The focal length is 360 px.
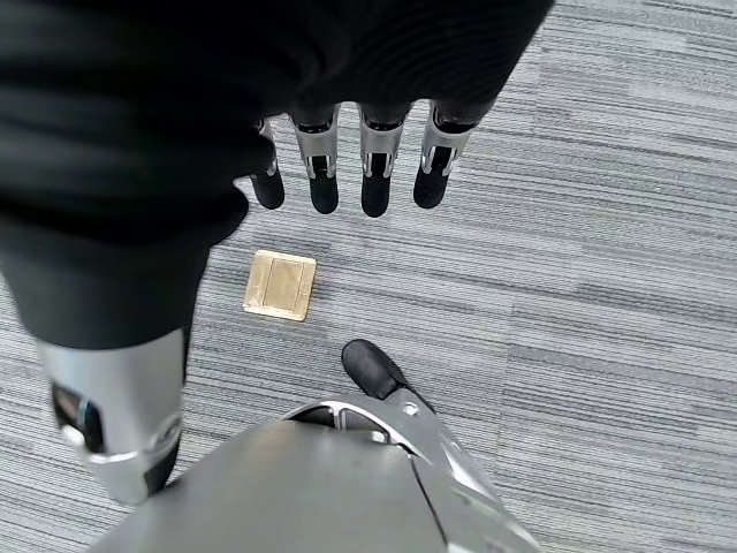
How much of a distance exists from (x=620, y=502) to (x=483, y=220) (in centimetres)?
48.6

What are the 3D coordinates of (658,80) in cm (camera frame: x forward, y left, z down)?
(62.7, -53.3, -37.2)

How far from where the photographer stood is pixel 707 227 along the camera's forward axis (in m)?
0.59

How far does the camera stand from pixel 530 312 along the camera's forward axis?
59.1 cm

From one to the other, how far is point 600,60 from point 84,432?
0.87 metres

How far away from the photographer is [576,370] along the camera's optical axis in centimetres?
57.9

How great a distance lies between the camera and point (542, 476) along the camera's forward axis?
1.859 feet

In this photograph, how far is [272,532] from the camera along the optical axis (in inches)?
3.54

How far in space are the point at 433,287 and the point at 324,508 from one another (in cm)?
51.6

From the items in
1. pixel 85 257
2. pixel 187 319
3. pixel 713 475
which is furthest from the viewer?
pixel 713 475

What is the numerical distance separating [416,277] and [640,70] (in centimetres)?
53.7

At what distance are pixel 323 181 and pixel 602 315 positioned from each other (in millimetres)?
580

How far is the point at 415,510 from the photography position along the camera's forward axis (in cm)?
12.7

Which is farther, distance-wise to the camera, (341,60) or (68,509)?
(68,509)

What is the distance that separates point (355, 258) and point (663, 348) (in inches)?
20.07

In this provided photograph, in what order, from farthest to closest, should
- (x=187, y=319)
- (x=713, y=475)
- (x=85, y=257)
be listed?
(x=713, y=475), (x=187, y=319), (x=85, y=257)

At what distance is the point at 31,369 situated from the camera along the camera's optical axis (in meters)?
0.63

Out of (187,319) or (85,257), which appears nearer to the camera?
(85,257)

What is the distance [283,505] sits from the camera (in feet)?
0.37

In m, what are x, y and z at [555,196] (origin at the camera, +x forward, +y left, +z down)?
(0.612, -0.343, -0.164)

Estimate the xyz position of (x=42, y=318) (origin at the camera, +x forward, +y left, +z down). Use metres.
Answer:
(0.053, 0.045, 0.004)

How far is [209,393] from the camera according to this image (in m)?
0.60

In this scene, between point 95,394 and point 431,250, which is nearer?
point 95,394
